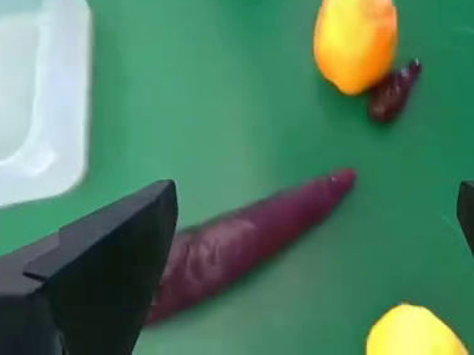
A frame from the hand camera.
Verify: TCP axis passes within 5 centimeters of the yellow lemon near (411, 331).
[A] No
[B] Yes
[A]
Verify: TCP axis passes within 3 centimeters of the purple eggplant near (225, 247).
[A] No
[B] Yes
[A]
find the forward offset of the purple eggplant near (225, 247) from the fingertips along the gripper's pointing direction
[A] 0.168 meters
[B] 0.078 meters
[B]
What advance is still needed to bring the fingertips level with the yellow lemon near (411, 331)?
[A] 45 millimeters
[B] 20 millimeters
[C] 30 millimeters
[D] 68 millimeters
[A]
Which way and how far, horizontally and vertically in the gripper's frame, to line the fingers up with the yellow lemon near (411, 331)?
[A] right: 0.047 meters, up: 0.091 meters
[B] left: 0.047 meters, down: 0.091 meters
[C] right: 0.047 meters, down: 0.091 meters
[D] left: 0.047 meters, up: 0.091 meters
[C]
